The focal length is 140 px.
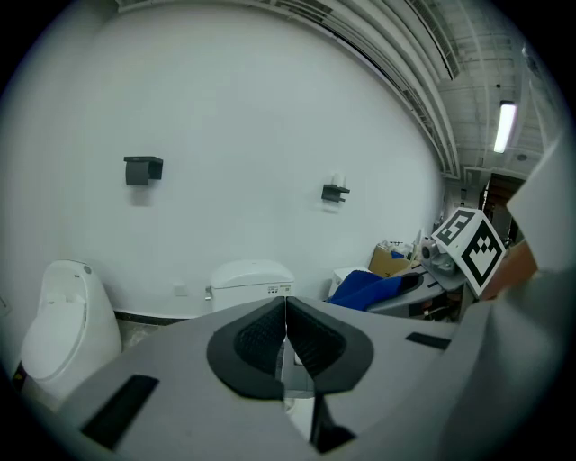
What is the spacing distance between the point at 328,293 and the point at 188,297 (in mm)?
1127

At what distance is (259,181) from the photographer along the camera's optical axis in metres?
0.701

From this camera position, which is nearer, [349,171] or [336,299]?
[336,299]

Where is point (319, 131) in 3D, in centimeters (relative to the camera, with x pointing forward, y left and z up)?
(73.6, -20.6, 65.0)

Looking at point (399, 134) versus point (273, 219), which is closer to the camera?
point (273, 219)

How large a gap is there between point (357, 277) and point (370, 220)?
1.178m

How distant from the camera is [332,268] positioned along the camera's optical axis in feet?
3.591

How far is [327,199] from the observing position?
0.888 m

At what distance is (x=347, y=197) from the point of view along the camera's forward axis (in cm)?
95.9

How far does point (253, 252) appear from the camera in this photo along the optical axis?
79.8cm

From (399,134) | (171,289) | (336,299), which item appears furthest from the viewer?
(399,134)

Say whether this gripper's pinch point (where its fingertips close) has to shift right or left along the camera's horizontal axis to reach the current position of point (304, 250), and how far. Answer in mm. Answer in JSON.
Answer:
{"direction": "right", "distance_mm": 116}

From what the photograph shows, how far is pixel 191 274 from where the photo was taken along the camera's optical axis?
0.685m

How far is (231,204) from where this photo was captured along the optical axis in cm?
68.1

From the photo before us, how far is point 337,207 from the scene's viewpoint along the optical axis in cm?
94.4

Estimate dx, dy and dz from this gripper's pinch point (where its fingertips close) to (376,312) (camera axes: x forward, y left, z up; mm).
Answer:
(24, -102, -46)

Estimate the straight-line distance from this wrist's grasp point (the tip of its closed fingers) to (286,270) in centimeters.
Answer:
55.3

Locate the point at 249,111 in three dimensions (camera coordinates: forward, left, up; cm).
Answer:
(56.5, 19.7, 64.7)

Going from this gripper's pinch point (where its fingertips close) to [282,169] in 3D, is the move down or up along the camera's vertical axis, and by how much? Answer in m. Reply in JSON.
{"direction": "up", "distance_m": 0.411}

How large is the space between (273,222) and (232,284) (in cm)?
42.2

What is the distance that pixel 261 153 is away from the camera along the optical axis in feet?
2.169

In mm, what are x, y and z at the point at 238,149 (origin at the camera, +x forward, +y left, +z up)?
(611, 251, 430)

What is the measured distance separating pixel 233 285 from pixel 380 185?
138.3cm

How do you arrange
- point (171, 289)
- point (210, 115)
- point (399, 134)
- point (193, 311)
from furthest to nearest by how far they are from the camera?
1. point (399, 134)
2. point (193, 311)
3. point (171, 289)
4. point (210, 115)

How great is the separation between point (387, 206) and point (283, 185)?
44.93 inches

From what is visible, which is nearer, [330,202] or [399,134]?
[330,202]

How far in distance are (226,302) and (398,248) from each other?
1.568 metres
